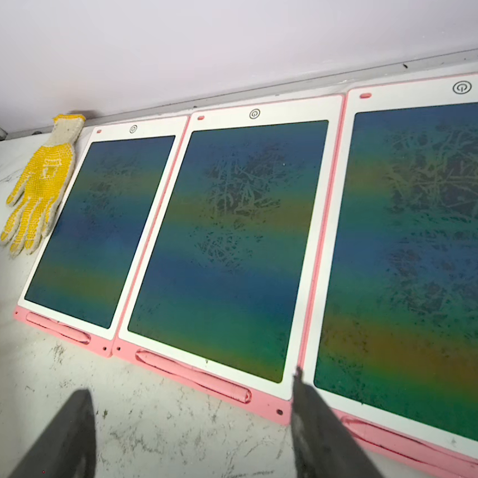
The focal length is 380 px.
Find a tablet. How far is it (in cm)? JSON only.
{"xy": [73, 297], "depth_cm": 45.6}
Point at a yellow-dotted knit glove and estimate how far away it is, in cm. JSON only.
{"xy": [36, 195], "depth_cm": 60.1}
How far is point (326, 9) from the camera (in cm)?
36.5
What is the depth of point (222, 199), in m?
0.409
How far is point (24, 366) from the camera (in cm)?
45.0
